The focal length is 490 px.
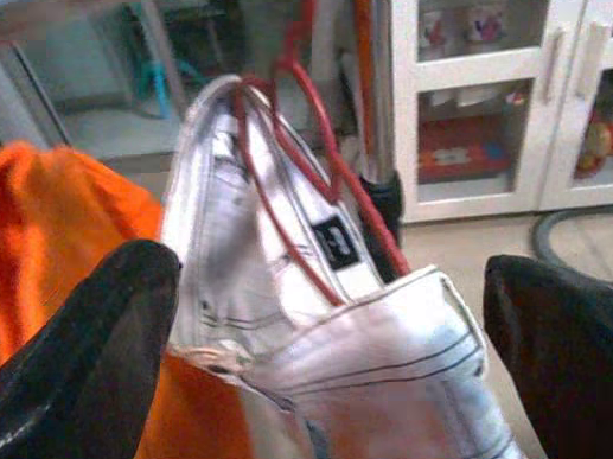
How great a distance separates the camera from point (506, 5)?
2.823ft

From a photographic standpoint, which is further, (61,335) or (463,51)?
(463,51)

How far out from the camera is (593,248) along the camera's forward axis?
110.2 cm

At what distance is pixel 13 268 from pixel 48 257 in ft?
0.05

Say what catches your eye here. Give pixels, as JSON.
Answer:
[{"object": "red hanger", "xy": [305, 165]}]

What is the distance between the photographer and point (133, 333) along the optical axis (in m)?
0.08

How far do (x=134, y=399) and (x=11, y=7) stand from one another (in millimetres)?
118

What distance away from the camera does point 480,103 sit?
0.99 metres

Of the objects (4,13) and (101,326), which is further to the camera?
(4,13)

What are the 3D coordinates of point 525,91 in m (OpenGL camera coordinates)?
(0.435, 0.273, -0.946)

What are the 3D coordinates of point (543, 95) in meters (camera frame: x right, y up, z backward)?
(0.465, 0.262, -0.935)

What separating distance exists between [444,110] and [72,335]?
102.1cm

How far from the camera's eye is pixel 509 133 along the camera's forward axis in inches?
40.76

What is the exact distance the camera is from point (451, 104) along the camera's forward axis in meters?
0.99

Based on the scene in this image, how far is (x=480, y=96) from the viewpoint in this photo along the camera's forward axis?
0.97 meters

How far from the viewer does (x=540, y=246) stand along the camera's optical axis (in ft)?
3.64

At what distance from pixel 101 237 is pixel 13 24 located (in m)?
0.20

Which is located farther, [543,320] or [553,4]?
[553,4]
